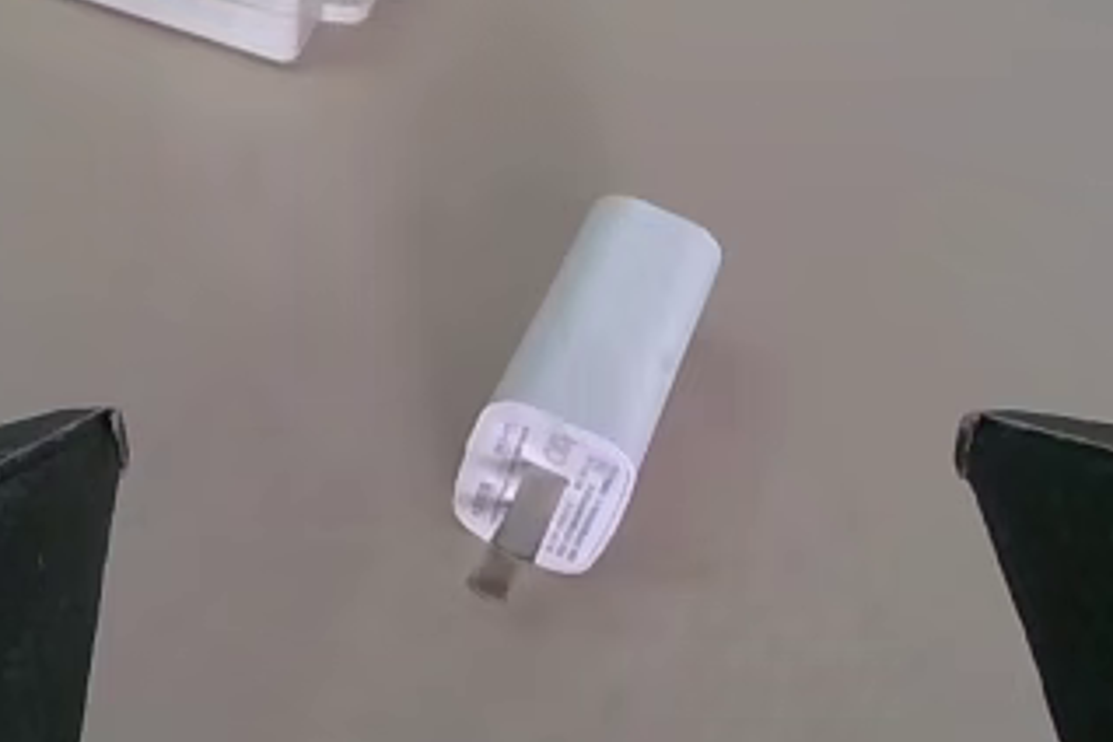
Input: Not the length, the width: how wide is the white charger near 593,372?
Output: 0.023 m, roughly.
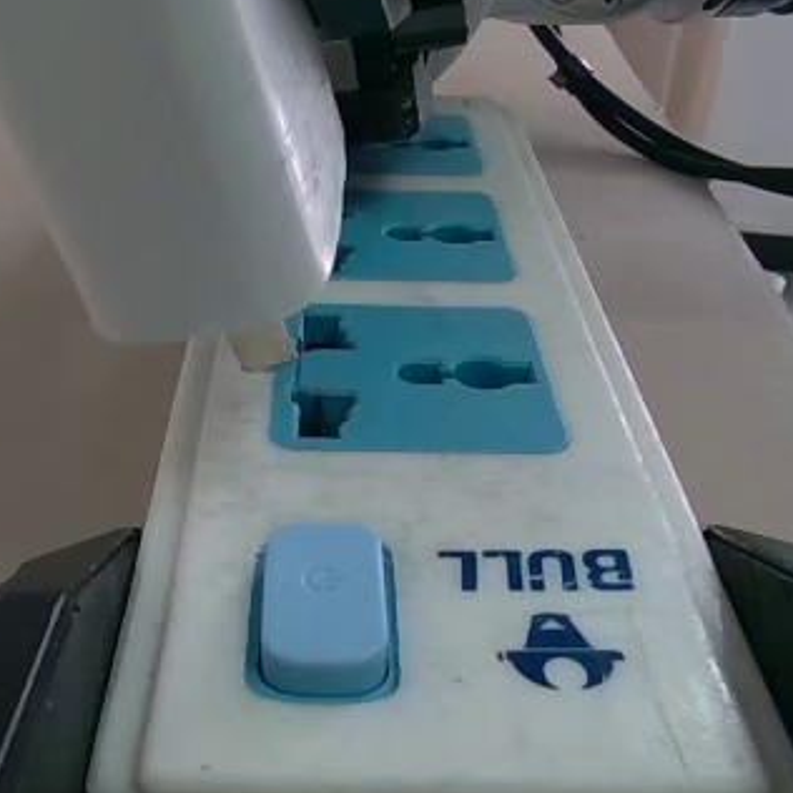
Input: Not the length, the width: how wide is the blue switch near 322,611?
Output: 0.011 m, roughly.
